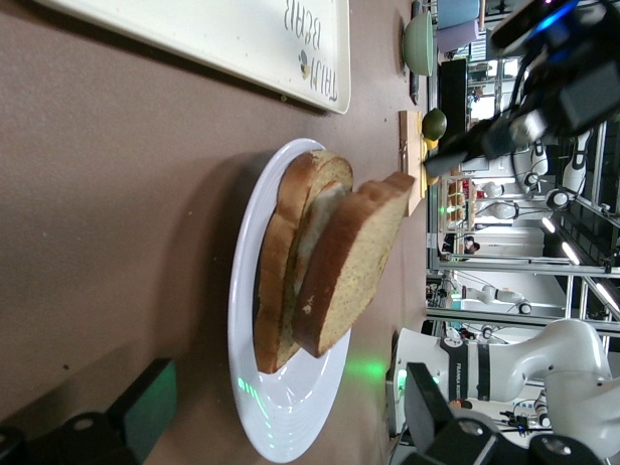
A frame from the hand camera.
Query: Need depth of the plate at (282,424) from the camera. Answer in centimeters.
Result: 24.8
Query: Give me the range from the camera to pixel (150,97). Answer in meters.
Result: 0.180
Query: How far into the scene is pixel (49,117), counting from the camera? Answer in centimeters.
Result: 13.7
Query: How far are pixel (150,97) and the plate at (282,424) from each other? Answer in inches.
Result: 8.1
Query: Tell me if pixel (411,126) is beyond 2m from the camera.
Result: No.
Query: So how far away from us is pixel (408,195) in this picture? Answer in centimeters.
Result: 24.4
